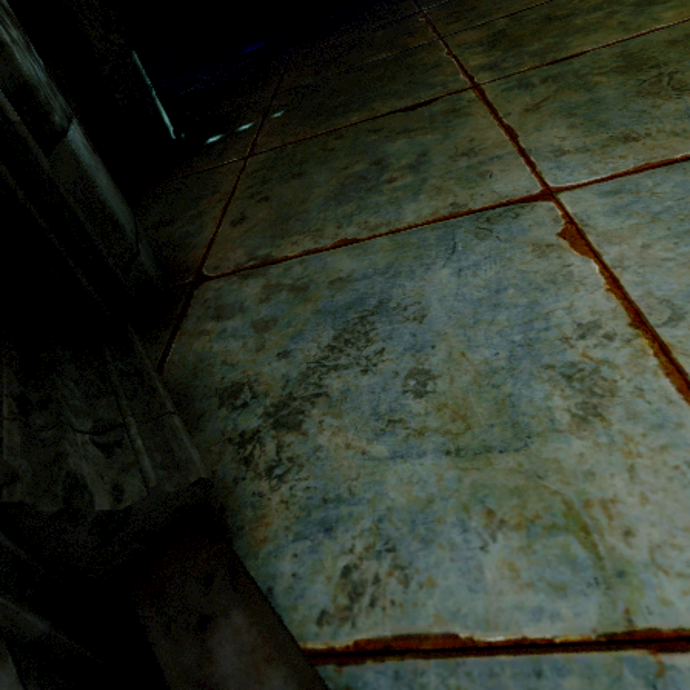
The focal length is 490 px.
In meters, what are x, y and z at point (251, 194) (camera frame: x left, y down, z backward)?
(0.40, -0.64, -2.06)

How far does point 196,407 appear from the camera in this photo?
1.16 meters

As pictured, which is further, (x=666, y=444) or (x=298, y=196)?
(x=298, y=196)

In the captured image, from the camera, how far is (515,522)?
0.77m

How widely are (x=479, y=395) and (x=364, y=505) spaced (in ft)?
1.01

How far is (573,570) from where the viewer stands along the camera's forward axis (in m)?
0.70

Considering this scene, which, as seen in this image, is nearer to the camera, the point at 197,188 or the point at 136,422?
the point at 136,422

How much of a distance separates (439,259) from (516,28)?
86.4 inches

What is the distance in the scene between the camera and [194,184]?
2387mm

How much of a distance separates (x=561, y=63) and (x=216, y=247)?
5.48 feet

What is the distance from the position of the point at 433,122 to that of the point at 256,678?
2.03 metres

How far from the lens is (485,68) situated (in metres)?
2.40

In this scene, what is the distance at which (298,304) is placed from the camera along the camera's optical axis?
53.6 inches

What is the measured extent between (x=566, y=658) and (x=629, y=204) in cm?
108

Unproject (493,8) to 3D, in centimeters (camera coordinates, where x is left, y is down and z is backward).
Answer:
(-96, -221, -326)

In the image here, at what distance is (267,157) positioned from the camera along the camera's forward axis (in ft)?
7.75

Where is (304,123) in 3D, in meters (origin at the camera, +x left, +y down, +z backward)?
(0.23, -1.18, -2.60)

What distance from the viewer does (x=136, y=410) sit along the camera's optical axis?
1.01 metres

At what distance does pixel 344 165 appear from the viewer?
6.58ft

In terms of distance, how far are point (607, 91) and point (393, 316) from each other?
1.32m

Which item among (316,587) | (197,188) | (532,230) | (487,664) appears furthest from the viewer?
(197,188)

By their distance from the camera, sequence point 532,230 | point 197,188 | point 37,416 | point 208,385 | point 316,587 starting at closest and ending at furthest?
point 316,587 → point 37,416 → point 208,385 → point 532,230 → point 197,188
